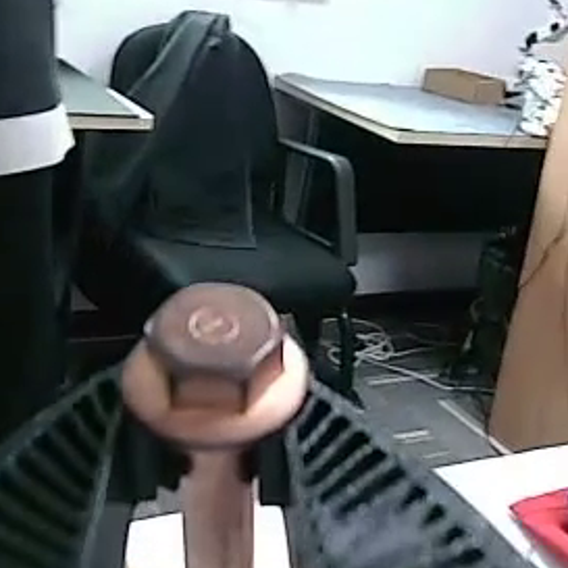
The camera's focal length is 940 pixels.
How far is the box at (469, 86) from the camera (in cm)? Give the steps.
True size ≈ 20.3 cm
Endpoints: (426, 75), (504, 95)
Size in the image = √((504 - 426)² + (95 - 75)²) = 81 px
Depth = focal length · true size / size in the image = 940 · 20.3 / 81 = 235.6 cm
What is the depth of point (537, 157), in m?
2.283
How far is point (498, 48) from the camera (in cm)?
238.4
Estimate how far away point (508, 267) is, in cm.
217.1
